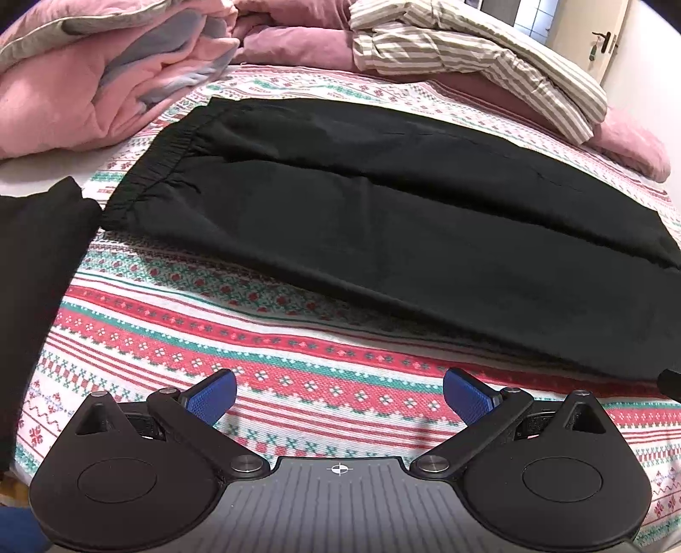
deeper of point (87, 371) and point (131, 241): point (131, 241)
point (367, 395) distance from lens: 0.180 m
point (538, 170) depth: 0.364 m
real distance point (367, 395) to point (394, 82): 0.616 m
